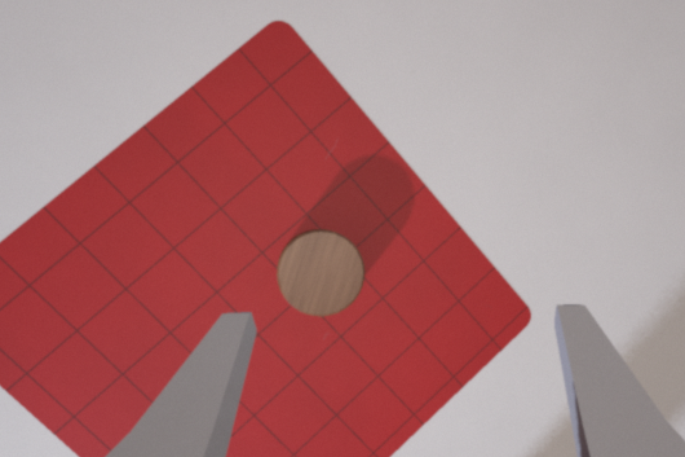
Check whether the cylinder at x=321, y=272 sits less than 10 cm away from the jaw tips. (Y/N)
N
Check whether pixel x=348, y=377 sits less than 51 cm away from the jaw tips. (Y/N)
Y
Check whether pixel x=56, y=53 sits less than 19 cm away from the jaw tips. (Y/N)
N
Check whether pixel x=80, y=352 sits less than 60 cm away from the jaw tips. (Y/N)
Y
